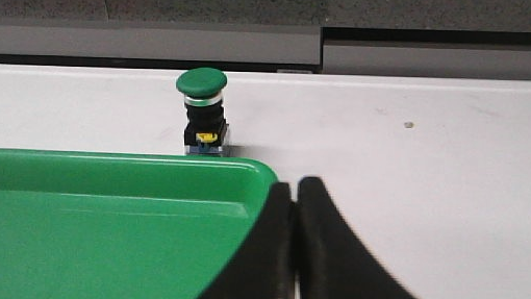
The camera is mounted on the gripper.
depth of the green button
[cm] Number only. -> 38.2
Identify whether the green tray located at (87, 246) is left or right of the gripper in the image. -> left
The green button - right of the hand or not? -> no
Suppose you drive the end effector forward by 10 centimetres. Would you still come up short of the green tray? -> yes
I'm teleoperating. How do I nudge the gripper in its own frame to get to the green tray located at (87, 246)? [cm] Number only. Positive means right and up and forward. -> [-13.9, -15.3, 18.2]
